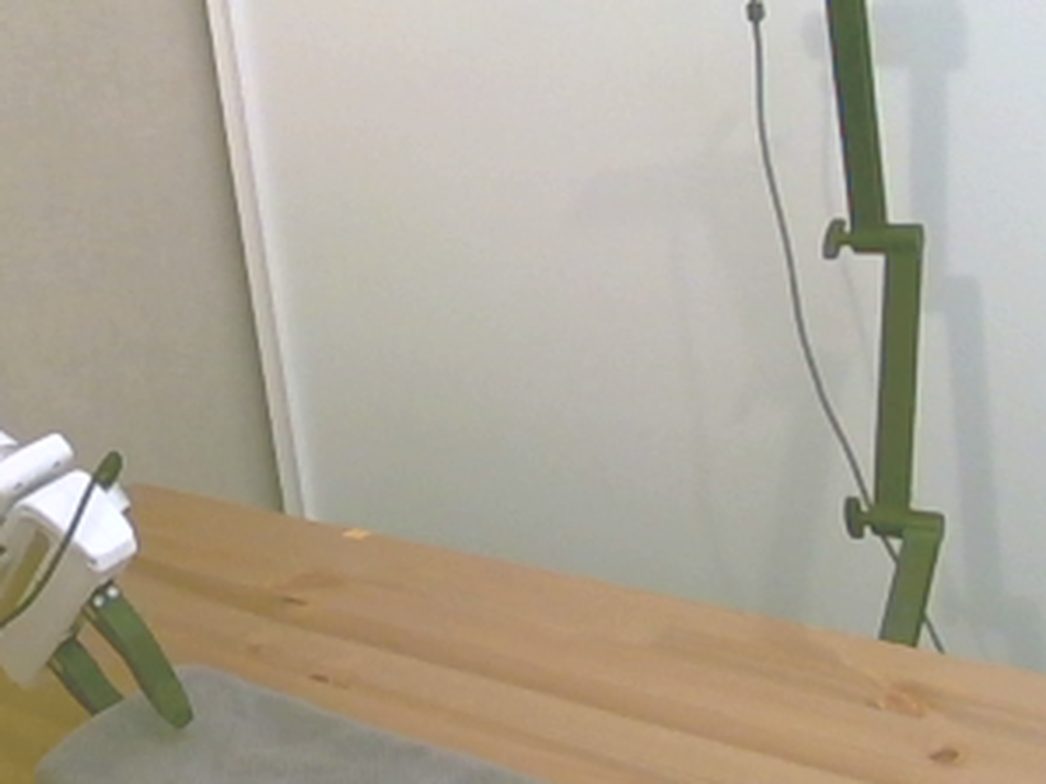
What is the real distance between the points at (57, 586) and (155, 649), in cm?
7.6
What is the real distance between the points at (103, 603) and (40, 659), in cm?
10.6
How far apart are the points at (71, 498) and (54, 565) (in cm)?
5.1
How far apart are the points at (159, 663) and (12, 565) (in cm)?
12.7
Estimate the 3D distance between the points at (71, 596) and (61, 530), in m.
0.06
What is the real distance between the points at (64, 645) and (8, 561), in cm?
7.5
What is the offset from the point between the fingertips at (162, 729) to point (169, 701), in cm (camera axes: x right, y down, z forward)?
0.9, -2.7, -3.2
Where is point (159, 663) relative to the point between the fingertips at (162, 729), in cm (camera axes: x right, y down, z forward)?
0.1, -5.0, -2.4
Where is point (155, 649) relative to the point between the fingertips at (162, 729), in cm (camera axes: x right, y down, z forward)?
-0.2, -5.8, -2.1
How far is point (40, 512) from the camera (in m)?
0.87
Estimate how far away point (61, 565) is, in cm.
89.1
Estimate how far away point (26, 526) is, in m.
0.90
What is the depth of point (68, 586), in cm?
89.4
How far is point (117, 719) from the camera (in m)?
0.94
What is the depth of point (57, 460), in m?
0.91
